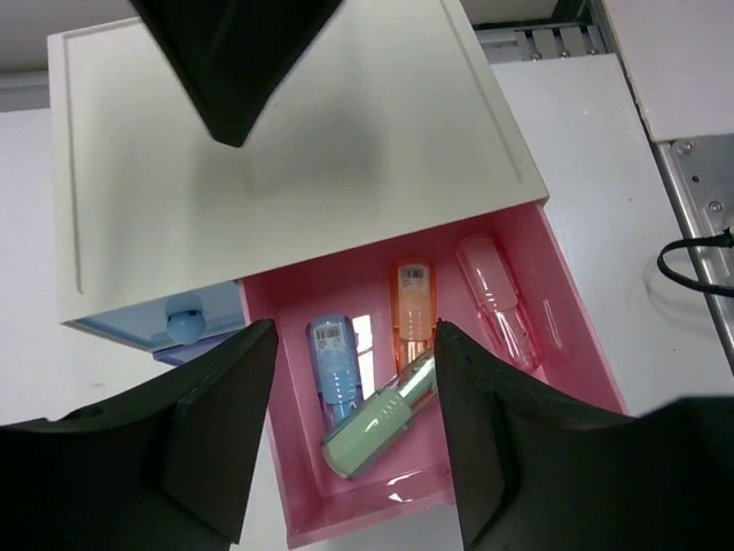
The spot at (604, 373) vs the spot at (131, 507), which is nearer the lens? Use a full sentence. Comparing the spot at (604, 373) and the spot at (131, 507), the smaller distance from the camera belongs to the spot at (131, 507).
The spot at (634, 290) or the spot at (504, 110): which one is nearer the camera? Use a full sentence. Out of the spot at (634, 290) and the spot at (504, 110), closest to the camera is the spot at (504, 110).
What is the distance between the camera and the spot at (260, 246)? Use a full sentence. The depth at the spot at (260, 246) is 0.207 metres.
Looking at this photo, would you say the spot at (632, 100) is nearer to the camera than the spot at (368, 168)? No
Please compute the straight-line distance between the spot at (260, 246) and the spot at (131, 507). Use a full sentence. Between the spot at (260, 246) and the spot at (131, 507), the distance is 0.152 metres.
